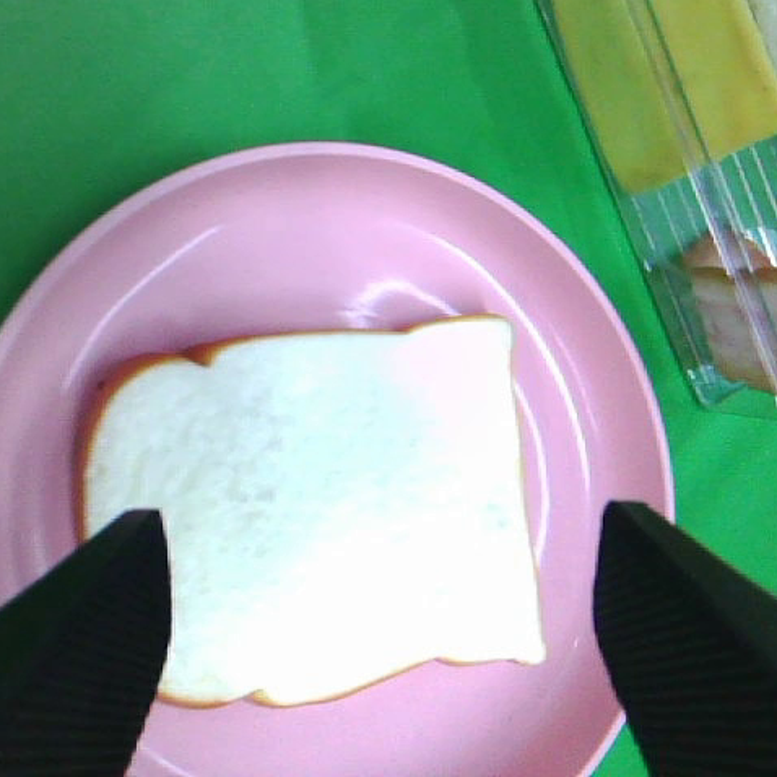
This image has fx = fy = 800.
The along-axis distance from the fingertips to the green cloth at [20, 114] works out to 133 mm.
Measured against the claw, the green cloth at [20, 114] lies left.
